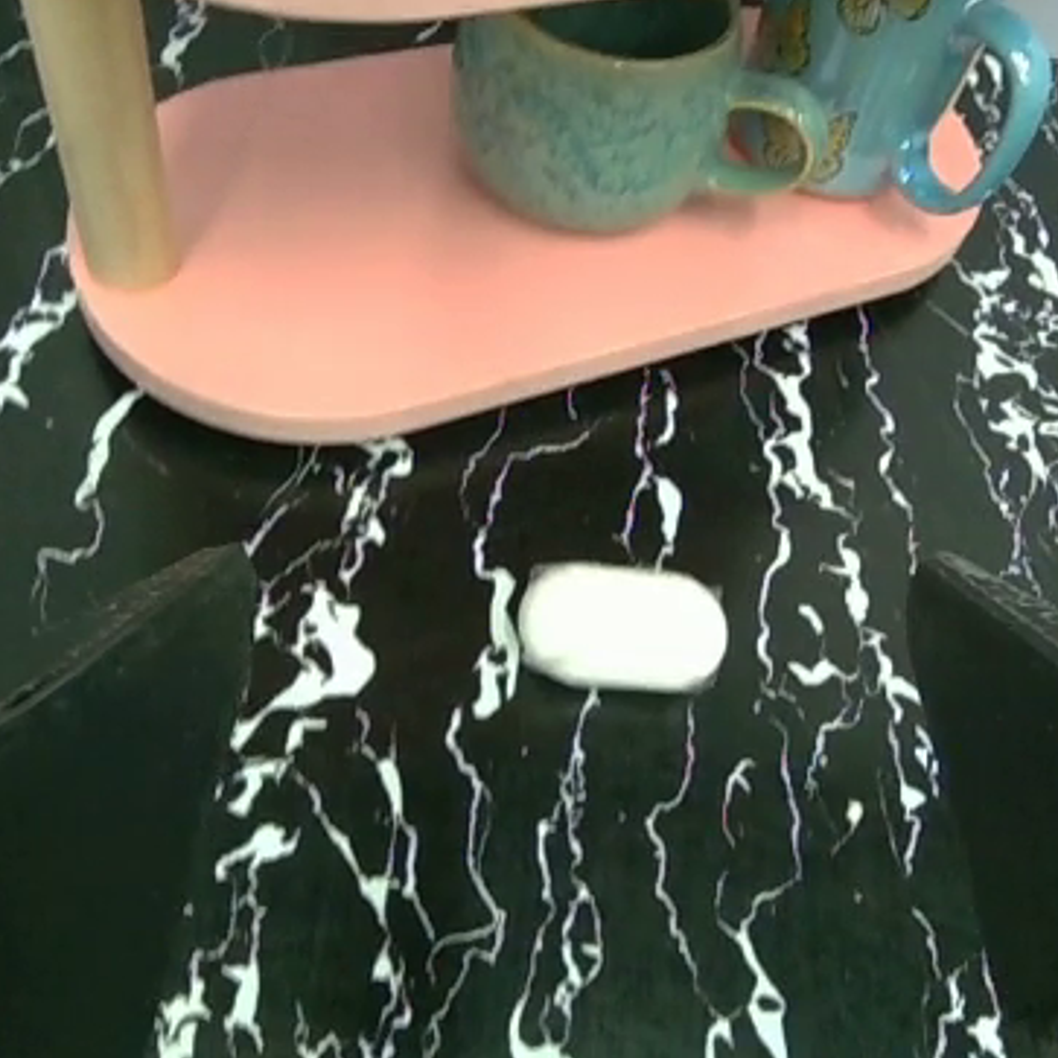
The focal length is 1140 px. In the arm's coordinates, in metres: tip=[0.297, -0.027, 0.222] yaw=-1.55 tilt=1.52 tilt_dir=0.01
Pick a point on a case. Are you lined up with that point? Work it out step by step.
Case: at (628, 631)
Going straight down, the gripper lands at: (448, 951)
Gap right in the picture ~ 0.048 m
Gap up in the picture ~ 0.094 m
Picture right, in the arm's axes = (cos(yaw), sin(yaw)) = (cos(-1.55), sin(-1.55)) = (0.021, -1.000)
Picture up, in the arm's axes = (-sin(yaw), cos(yaw)) = (1.000, 0.021)
Move = gap right * picture right + gap up * picture up = 0.048 * (0.021, -1.000) + 0.094 * (1.000, 0.021) = (0.095, -0.046) m
Goal = tip + move = (0.297, -0.027) + (0.095, -0.046) = (0.392, -0.073) m
Length of the move = sqrt(0.095**2 + (-0.046)**2) = 0.106 m
Lined up (within 0.02 m)? 0.106 >= 0.02, so no
